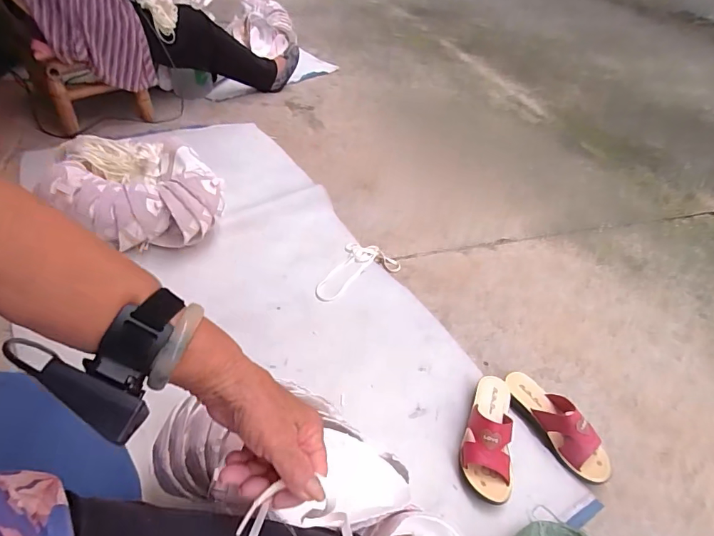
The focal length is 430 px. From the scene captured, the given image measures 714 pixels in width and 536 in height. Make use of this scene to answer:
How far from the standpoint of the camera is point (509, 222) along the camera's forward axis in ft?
4.330

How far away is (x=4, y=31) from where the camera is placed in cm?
144.5

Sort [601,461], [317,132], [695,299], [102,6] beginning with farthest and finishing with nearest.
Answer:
[317,132]
[102,6]
[695,299]
[601,461]

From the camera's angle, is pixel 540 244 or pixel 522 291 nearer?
pixel 522 291

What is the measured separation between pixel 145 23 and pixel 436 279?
1199 mm

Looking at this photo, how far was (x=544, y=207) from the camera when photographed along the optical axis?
1.510 metres

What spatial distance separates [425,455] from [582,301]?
61.3 centimetres

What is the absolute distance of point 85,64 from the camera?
130.0 cm

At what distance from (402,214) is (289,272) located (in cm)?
42.5

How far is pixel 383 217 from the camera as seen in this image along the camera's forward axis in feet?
4.257

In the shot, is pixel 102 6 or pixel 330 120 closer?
pixel 102 6

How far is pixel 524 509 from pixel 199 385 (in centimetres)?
64.8

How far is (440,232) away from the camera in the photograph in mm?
1254

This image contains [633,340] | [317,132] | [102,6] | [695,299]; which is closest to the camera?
[633,340]

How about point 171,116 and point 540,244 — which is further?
point 171,116

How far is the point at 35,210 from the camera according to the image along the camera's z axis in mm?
270

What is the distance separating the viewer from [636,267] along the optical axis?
47.92 inches

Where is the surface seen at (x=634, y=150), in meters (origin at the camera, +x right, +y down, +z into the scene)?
(1.161, -0.493, 1.806)

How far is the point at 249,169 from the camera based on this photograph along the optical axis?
1379 mm

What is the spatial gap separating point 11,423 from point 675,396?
1128mm

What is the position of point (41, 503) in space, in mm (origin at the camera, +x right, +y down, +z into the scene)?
(-235, 175, 322)

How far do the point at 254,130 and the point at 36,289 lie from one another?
4.634 ft

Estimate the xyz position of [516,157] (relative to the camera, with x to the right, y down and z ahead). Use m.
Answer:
(0.649, -0.452, 1.761)
